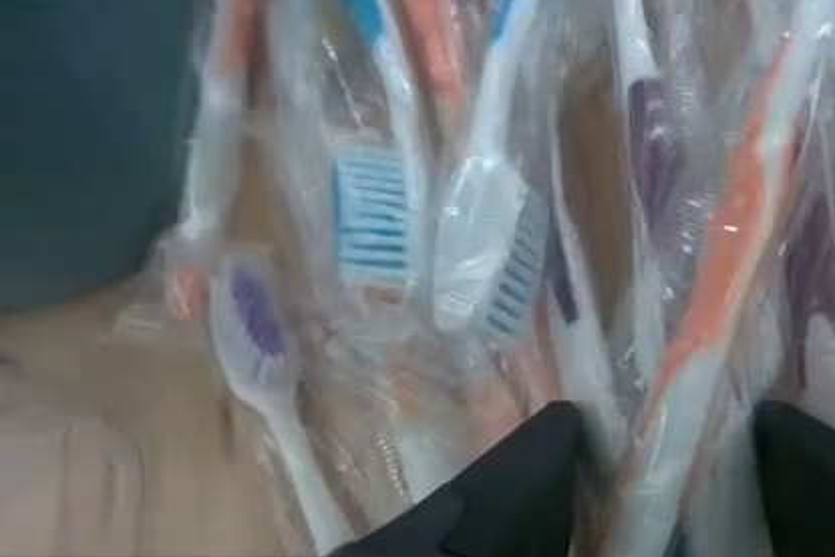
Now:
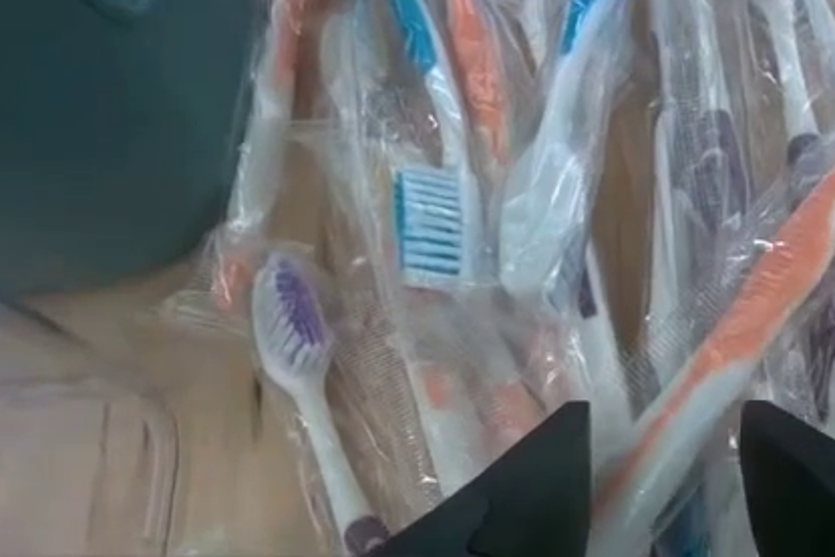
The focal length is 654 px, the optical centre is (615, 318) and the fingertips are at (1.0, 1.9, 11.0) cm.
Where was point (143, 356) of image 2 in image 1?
[99, 379]
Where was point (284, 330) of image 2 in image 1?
[243, 342]
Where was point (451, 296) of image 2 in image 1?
[401, 293]
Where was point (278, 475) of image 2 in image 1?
[252, 503]
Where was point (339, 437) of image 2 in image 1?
[314, 457]
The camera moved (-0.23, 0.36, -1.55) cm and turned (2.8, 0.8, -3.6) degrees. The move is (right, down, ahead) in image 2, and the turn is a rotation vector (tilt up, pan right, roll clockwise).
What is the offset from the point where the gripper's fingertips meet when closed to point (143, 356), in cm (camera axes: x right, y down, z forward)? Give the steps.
Match in image 1: (99, 379)
Lens distortion: small
With the camera's turn undone = (99, 379) rotated by (-2.8, -0.8, 3.6) degrees = (78, 379)
Parallax in x = 78 − 143 = -65 px
Pixels from centre = 78 − 615 = -537 px
Depth = (focal length × move right − pixels from centre × move ahead) / parallax = (654 × (-0.23) − (-537) × (-1.55)) / (-65) = (-150.42 − 832.35) / (-65) = -982.77 / (-65) = 15.1 cm
Right of the camera ≈ -11.1 cm
Down from the camera ≈ 0.9 cm
Offset = (right, down, depth) − fingertips = (-11.1, 0.9, 15.1) − (1.0, 1.9, 11.0) = (-12.1, -1.0, 4.1) cm
Between the fingers? no
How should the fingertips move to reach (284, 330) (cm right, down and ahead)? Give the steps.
Match in image 1: (243, 342)
Lens distortion: small
With the camera's turn undone = (243, 342) rotated by (-2.8, -0.8, 3.6) degrees = (228, 350)
Parallax in x = 228 − 284 = -56 px
Pixels from centre = 228 − 615 = -387 px
Depth = (focal length × move right − pixels from centre × move ahead) / parallax = (654 × (-0.23) − (-387) × (-1.55)) / (-56) = (-150.42 − 599.85) / (-56) = -750.27 / (-56) = 13.4 cm
Right of the camera = (x − centre x) × depth / focal length = (284 − 615) × 13.4 / 654 = -6.8 cm
Down from the camera = (y − centre y) × depth / focal length = (330 − 318) × 13.4 / 654 = 0.2 cm
Offset = (right, down, depth) − fingertips = (-6.8, 0.2, 13.4) − (1.0, 1.9, 11.0) = (-7.8, -1.7, 2.4) cm
Between the fingers? no
